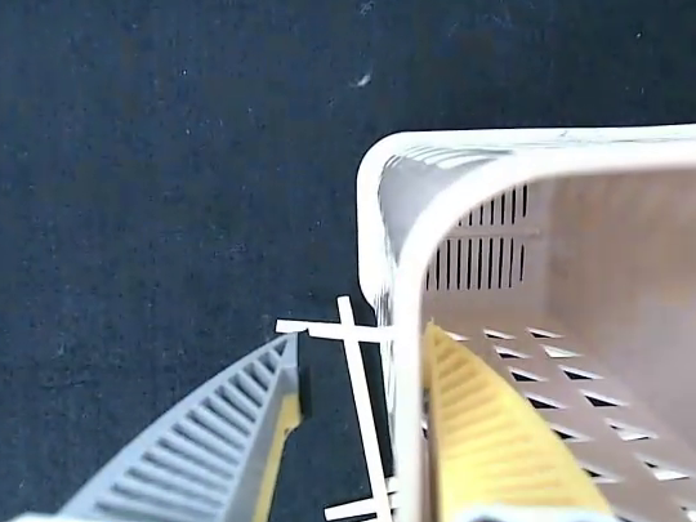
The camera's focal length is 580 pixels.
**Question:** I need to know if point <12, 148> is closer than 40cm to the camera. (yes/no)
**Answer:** Yes.

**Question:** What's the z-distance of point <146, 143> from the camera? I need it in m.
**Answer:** 0.260m.

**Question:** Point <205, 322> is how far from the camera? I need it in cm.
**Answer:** 26.0cm.

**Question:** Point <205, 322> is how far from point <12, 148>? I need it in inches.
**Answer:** 4.6in.

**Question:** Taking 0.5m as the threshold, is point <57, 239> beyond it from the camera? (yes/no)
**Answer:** No.

